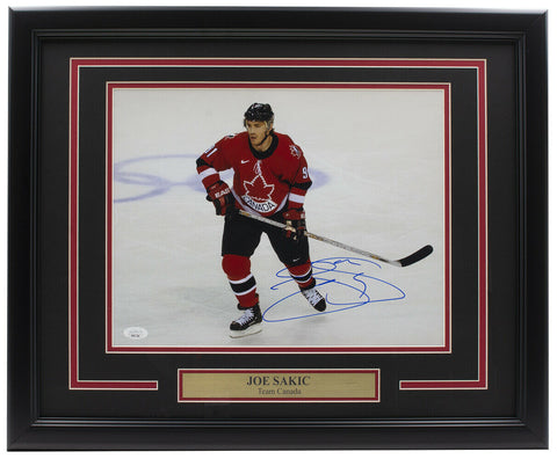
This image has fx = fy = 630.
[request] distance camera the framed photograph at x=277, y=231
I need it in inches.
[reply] Around 26.1 in.
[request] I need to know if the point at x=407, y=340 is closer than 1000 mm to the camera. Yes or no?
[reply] yes
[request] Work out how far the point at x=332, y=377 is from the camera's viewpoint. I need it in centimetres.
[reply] Its depth is about 65.0 cm.
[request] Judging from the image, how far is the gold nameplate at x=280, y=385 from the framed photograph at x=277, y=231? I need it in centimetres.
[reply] Roughly 15.9 cm.
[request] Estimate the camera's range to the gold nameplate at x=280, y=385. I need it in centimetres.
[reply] It's 64.8 cm away.
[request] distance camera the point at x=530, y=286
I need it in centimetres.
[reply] The camera is 65.0 cm from the point at x=530, y=286.
